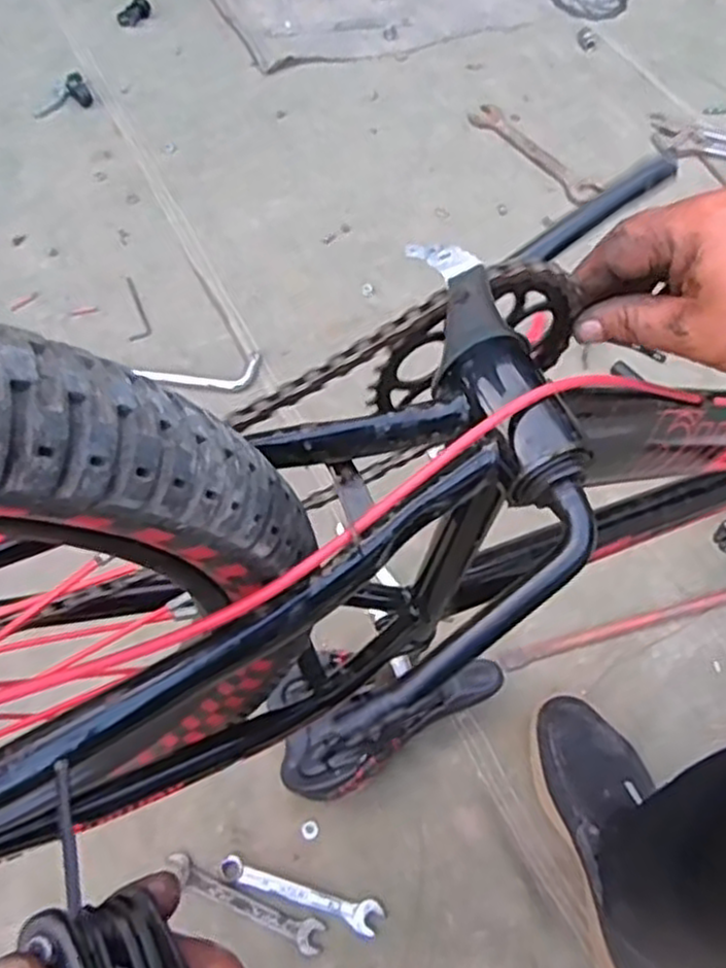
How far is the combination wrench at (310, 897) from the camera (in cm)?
71.4
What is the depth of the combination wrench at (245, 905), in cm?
70.7
